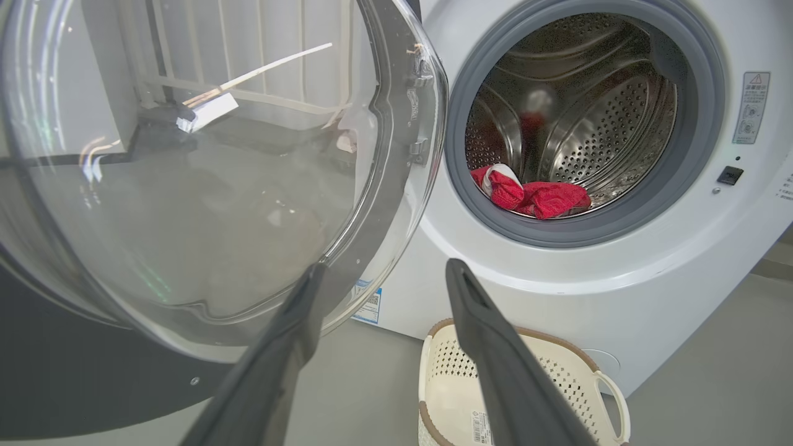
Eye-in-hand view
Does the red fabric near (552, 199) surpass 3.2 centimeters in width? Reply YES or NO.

YES

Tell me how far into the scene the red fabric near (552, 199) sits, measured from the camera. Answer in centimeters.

49.7

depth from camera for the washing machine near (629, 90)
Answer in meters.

0.610

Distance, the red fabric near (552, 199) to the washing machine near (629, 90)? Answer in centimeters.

35.3

